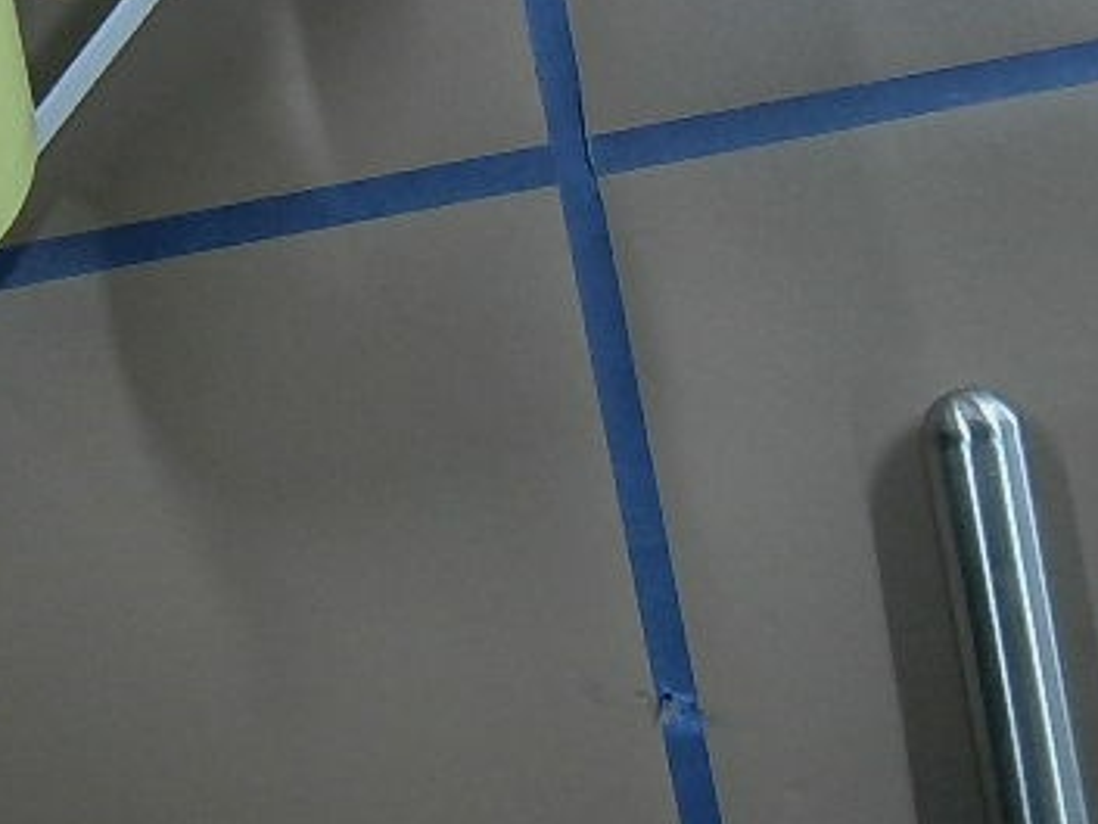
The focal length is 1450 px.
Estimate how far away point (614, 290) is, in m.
0.34
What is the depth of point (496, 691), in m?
0.34
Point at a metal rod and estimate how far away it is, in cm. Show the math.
Position in the image: (984, 495)
Opposite edges: (996, 767), (1079, 752)
Apparent span = sqrt((1079 - 996)^2 + (767 - 752)^2) = 84 px
Actual span: about 1.9 cm
Depth = focal length * actual span / apparent span = 1450 * 1.9 / 84 = 32.8 cm
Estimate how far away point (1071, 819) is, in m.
0.33
